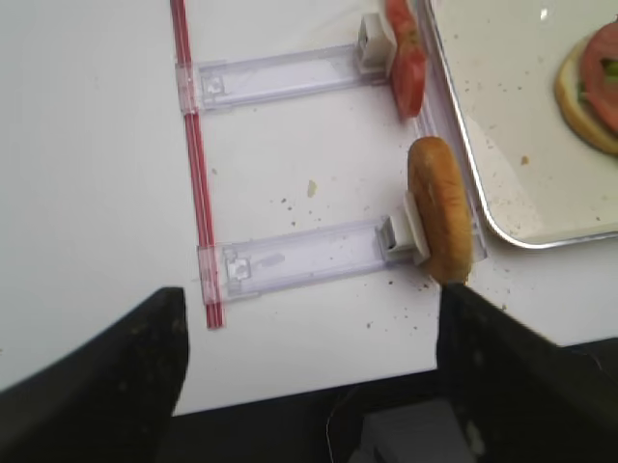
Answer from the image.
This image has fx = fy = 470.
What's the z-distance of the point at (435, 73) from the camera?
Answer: 34.9 centimeters.
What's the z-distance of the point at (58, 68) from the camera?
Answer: 35.6 centimeters.
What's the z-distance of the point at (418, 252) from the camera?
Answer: 29.3 centimeters.
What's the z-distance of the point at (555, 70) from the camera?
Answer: 35.3 centimeters.
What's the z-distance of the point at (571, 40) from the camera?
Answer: 35.9 centimeters.
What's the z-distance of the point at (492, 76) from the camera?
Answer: 35.3 centimeters.
